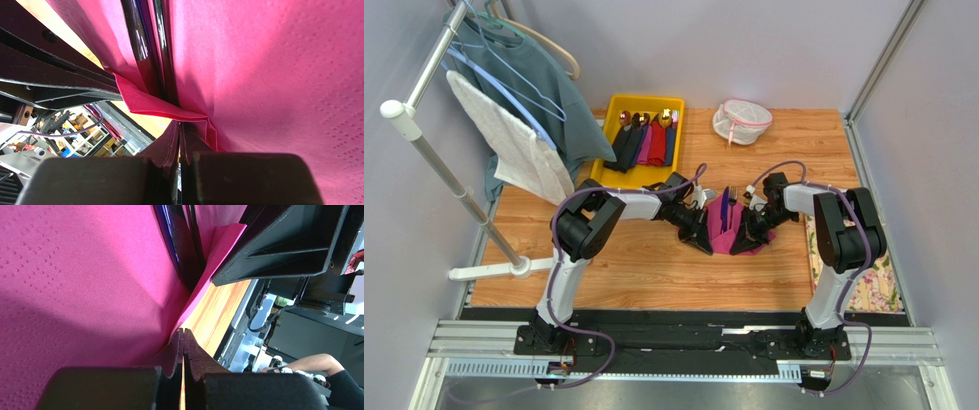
Distance from the claw tips to the napkin located at (x=85, y=281) is estimated at 0.09 meters.
The utensils located at (x=177, y=243) lies roughly 0.07 meters from the fingertips.
